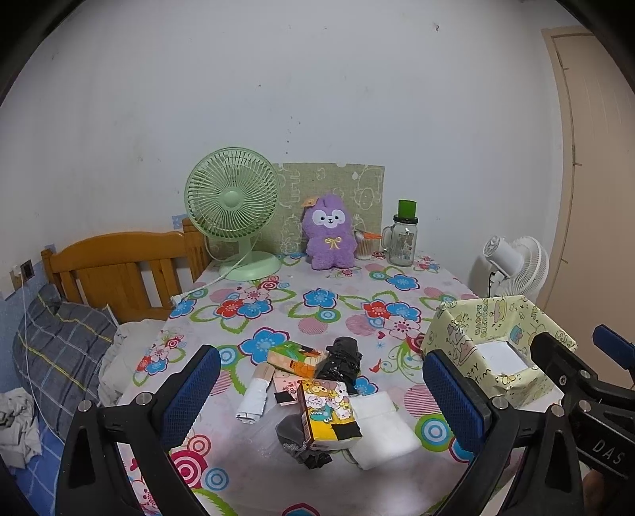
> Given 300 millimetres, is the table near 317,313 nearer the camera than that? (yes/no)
No
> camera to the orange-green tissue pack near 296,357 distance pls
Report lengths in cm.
Roughly 30.8 centimetres
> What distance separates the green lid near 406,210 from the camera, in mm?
Roughly 628 millimetres
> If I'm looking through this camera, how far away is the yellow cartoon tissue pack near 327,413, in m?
Roughly 0.205 metres
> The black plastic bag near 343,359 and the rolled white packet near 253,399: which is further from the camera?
The black plastic bag
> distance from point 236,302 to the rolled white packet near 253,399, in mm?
Roughly 275 millimetres
